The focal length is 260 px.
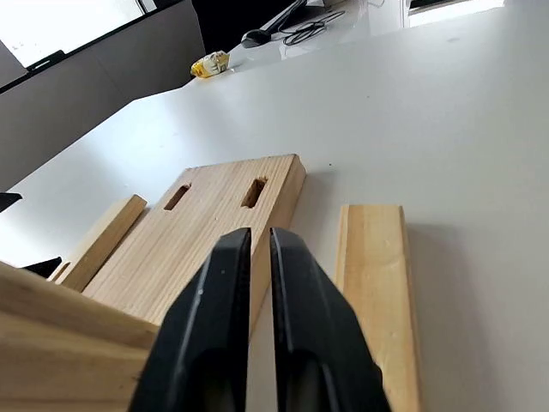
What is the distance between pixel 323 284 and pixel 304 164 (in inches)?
7.42

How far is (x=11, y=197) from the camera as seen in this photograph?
10.00 inches

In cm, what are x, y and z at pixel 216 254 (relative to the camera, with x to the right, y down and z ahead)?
(-1.6, 1.0, 7.8)

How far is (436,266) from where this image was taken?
135mm

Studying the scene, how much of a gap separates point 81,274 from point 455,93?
1.197 ft

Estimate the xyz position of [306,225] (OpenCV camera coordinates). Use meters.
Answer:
(0.027, 0.003, 0.189)

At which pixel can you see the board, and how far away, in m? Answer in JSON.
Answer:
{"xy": [202, 236], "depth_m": 0.183}

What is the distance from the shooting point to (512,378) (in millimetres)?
95

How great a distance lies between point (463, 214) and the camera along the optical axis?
0.489 ft

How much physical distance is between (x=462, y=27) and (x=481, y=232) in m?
0.322

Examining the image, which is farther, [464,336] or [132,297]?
[132,297]

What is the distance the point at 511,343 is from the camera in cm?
10.3

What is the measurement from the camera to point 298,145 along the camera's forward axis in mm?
268

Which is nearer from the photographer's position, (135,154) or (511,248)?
(511,248)

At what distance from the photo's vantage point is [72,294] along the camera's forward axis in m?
0.093

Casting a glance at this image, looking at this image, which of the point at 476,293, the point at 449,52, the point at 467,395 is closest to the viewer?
the point at 467,395

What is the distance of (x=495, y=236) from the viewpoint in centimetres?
13.4

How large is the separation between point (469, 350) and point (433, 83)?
0.816 feet
